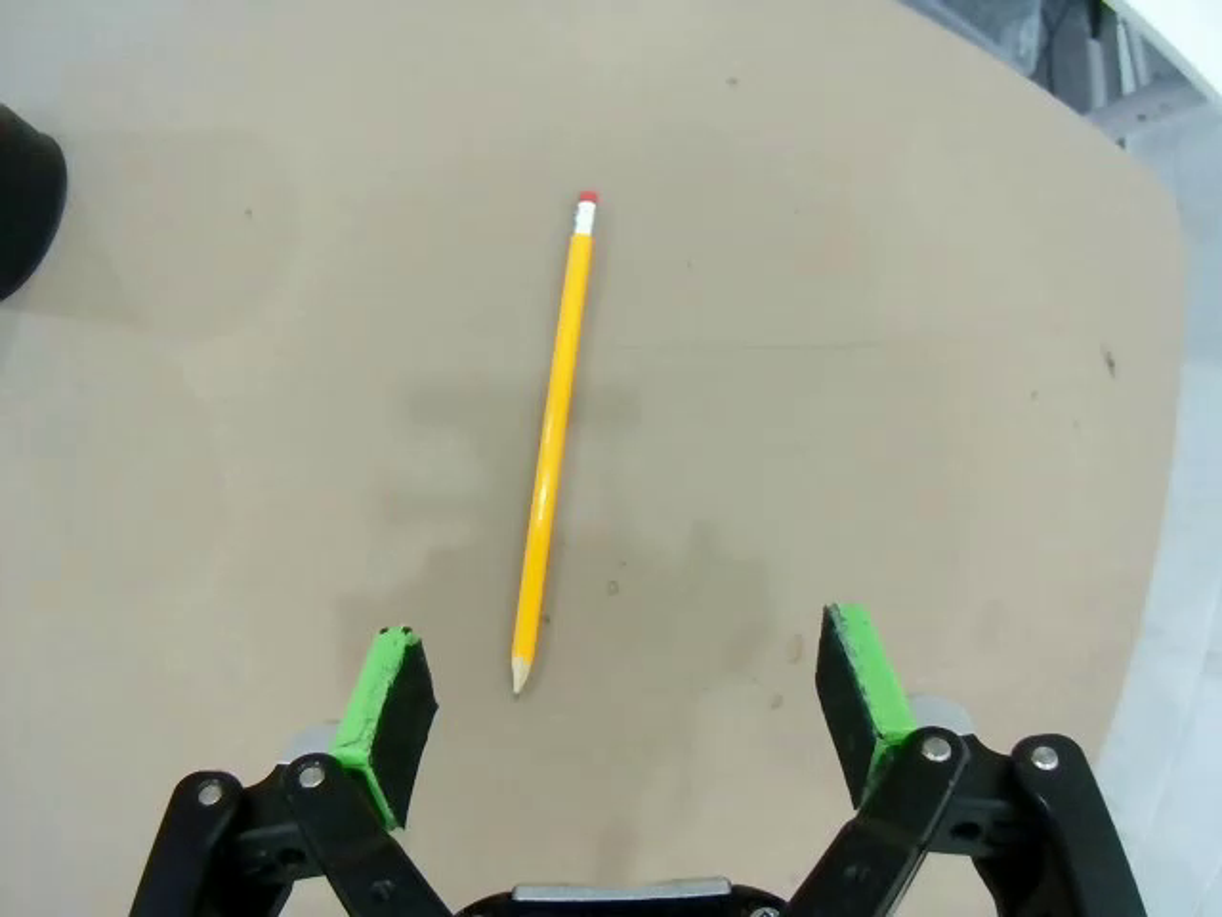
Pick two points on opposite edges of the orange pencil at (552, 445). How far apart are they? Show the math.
Real span ≈ 18.2 cm
Endpoints: (518, 694), (587, 192)
Span in the image = √((587 − 518)² + (694 − 192)²) = 507 px
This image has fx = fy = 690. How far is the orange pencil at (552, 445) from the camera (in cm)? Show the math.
Depth = focal length × real span / span in the image = 690 × 18.2 / 507 = 24.8 cm
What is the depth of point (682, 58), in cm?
24.8
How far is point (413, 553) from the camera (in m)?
0.233
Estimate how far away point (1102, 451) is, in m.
0.291
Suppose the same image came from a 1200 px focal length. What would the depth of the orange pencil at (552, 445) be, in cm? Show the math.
Depth = focal length × real span / span in the image = 1200 × 18.2 / 507 = 43.1 cm
